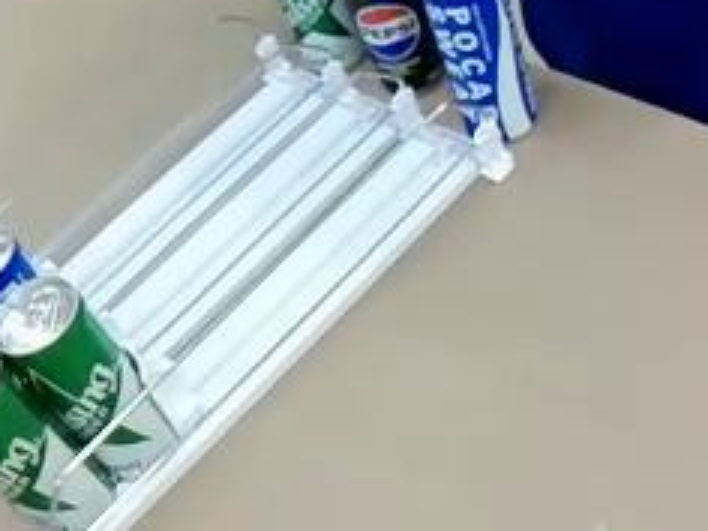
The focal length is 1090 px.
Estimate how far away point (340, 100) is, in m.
0.800
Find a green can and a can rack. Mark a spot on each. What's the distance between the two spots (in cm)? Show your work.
Green can: pixel (49, 337), depth ~ 53.9 cm
Can rack: pixel (256, 223), depth ~ 74.8 cm
Offset in the image plane ~ 11.2 cm
Depth offset = 74.8 - 53.9 = 20.9 cm
Straight-line distance = sqrt(offset in the image plane**2 + depth offset**2) = sqrt(11.2**2 + 20.9**2) = 23.7 cm
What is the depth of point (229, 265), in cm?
72.8
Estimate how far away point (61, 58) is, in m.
1.002
